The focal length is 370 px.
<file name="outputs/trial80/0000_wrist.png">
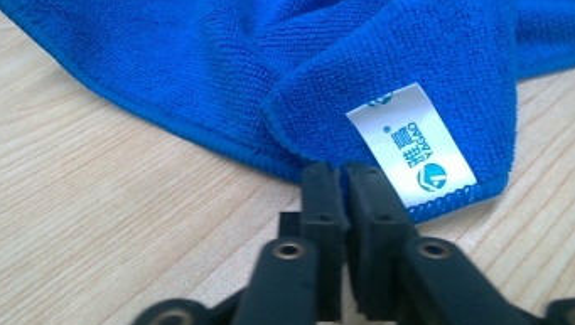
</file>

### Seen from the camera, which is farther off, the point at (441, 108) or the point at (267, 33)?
point at (267, 33)

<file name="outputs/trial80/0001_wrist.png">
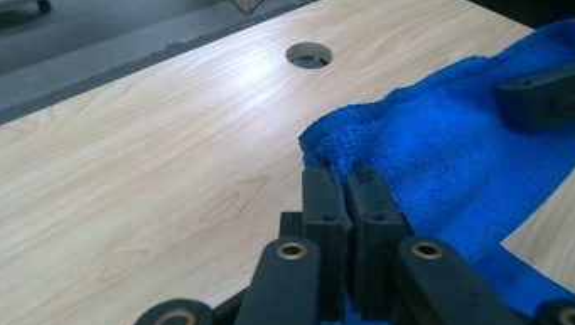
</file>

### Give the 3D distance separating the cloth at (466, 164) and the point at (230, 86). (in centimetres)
26.4

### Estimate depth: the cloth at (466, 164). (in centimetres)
13.2

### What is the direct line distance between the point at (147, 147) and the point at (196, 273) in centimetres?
12.3

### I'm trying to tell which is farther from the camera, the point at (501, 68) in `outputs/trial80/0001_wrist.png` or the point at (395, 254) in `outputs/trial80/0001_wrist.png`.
point at (501, 68) in `outputs/trial80/0001_wrist.png`

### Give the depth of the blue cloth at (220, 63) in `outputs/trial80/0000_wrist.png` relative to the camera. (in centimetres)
14.1

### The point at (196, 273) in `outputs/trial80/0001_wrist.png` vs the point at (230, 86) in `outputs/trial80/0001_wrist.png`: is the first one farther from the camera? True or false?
false

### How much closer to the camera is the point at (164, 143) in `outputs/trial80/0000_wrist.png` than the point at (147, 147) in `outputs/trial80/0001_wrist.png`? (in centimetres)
16.4

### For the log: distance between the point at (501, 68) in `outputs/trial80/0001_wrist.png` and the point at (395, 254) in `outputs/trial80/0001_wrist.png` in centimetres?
10.8

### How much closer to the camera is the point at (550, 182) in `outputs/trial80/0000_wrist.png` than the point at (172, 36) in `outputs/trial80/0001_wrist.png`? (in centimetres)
133.6

